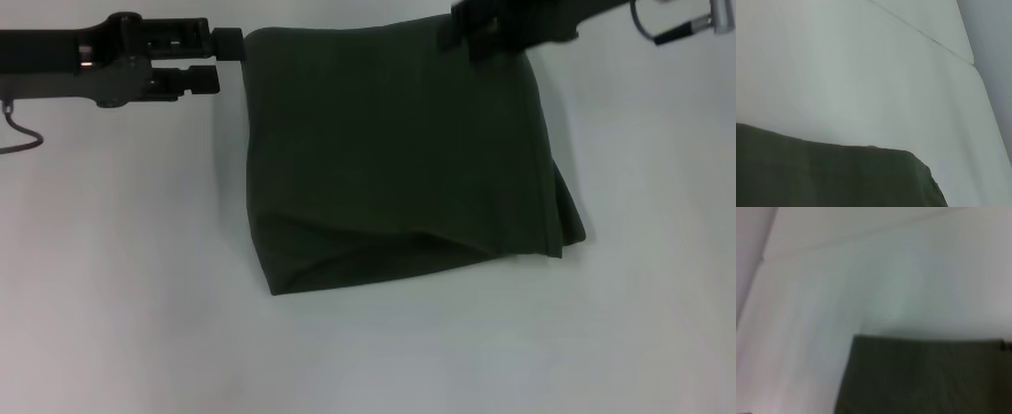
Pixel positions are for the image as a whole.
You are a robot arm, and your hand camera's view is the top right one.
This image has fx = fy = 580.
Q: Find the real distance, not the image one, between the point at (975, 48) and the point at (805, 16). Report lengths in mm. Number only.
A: 517
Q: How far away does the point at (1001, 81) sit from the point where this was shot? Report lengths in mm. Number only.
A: 906
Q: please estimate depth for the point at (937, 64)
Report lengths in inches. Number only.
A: 28.6
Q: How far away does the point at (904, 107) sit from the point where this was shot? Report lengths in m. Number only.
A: 0.578
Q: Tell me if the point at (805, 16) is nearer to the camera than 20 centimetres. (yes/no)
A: No.
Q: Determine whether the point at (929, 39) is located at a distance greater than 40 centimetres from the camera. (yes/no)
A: Yes.
